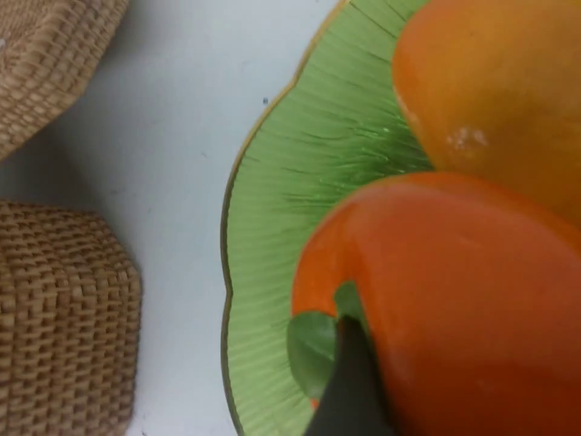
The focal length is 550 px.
Question: how far away is point (40,215) from the camera in this shot
Report lengths in cm.
Answer: About 29.7 cm.

Question: Which is nearer to us in this shot, point (414,160) or point (126,166)?
Answer: Point (414,160).

Question: Point (254,202) vs point (141,224): is the first one nearer the camera?
Answer: Yes.

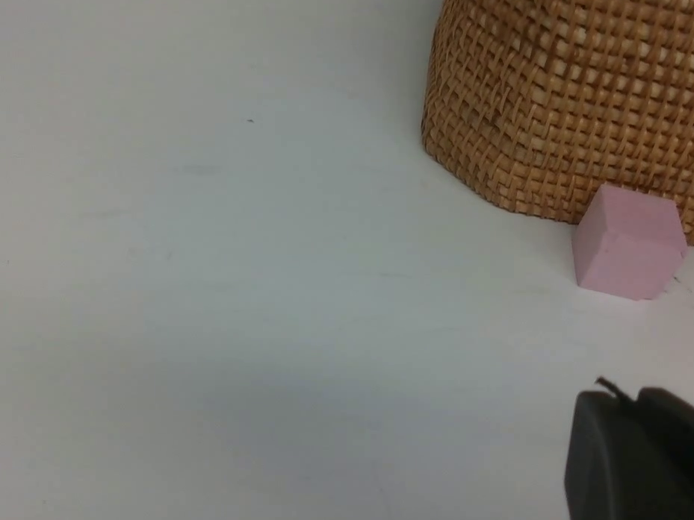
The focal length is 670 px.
Question: how far away is point (187,340) from the camera in this shot
Report lengths in cm.
Answer: About 25.0 cm.

Question: Which is nearer to us in this shot, point (615,314) or point (400,131)?
Answer: Point (615,314).

Question: Point (637,491) vs point (78,58): is the first one nearer the camera?
Answer: Yes.

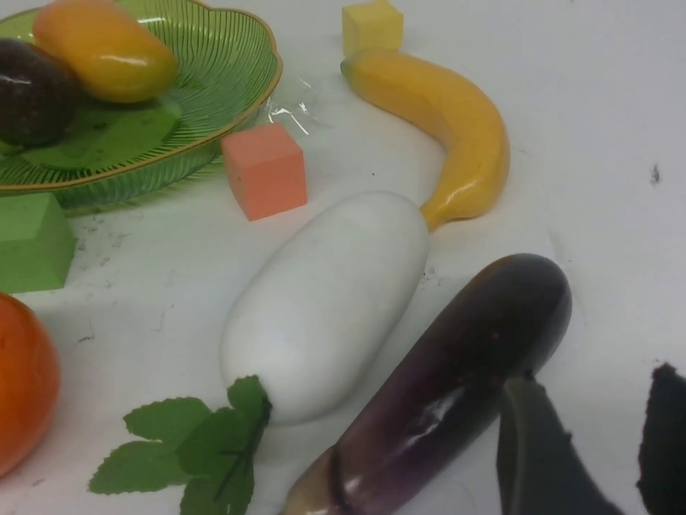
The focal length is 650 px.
Question: how far away is point (337,470) from the camera in this shot
Report lengths in cm.
Answer: About 20.9 cm.

Question: Which is nearer to us in this shot, point (12,345) or point (672,423)?
Answer: Point (672,423).

Question: Point (58,469) vs point (123,124): is the first one nearer the camera?
Answer: Yes.

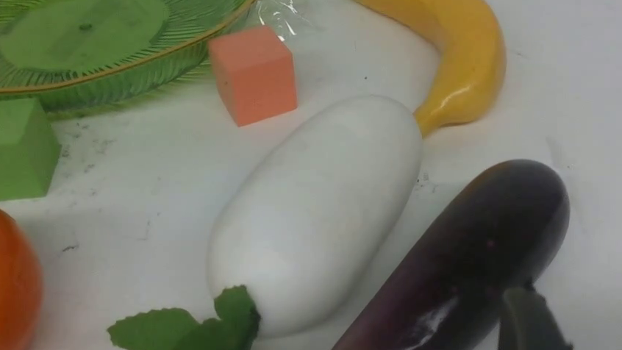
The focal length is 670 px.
Question: how far away is point (254,179) from the camera in this shot
Report lengths in cm.
Answer: About 25.2 cm.

Question: Which is nearer to us in this shot, point (190,151) or point (476,289)?
Answer: Point (476,289).

Question: Point (12,140) vs point (151,115): is the first one nearer the camera?
Answer: Yes.

